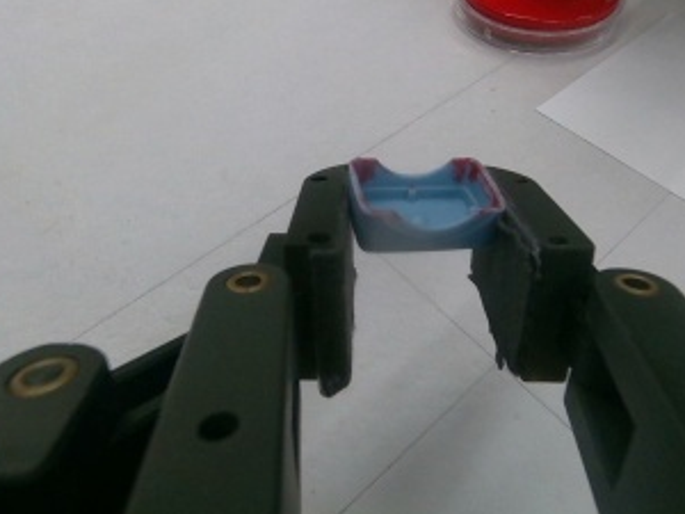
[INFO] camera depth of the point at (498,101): 20.6 cm.
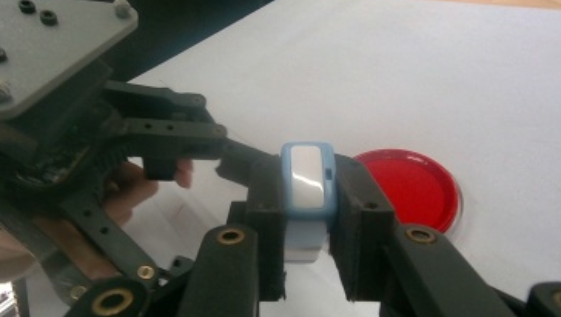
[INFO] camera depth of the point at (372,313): 16.7 cm.
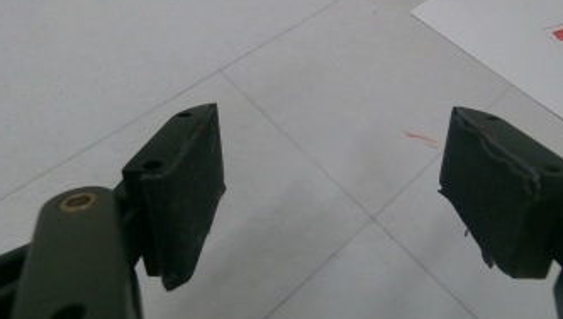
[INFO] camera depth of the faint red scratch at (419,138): 14.7 cm.
